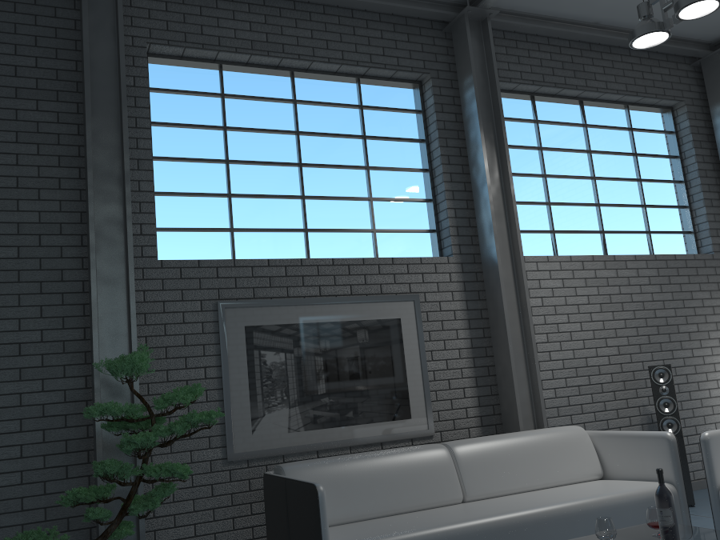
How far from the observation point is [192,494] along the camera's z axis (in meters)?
4.29

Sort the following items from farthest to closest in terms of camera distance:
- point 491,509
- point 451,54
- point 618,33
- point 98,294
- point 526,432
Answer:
point 618,33, point 451,54, point 526,432, point 98,294, point 491,509

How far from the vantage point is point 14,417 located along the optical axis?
3.98 m

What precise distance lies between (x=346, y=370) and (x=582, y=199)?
2844 mm

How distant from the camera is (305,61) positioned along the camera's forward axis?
5.25m

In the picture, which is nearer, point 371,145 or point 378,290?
point 378,290

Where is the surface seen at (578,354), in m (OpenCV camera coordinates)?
(1.74, 0.67, 5.71)

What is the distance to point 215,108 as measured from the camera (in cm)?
506

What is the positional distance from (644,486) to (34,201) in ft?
12.9

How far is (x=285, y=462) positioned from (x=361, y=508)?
0.87 meters

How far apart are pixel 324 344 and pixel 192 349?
2.92ft

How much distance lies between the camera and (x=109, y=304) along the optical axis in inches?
162

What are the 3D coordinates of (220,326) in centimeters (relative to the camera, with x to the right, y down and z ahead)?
(-90, 37, 455)

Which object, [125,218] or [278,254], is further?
[278,254]

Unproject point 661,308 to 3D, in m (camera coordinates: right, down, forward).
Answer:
(2.60, 0.33, 6.17)

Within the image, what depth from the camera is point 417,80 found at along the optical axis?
578 centimetres

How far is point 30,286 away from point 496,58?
159 inches

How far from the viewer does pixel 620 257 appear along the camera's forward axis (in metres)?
6.10

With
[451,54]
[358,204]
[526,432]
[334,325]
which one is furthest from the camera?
[451,54]

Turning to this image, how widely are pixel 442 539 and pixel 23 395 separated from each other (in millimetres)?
2471

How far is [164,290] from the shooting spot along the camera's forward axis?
176 inches

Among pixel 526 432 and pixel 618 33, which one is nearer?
pixel 526 432

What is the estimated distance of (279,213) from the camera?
16.8 ft
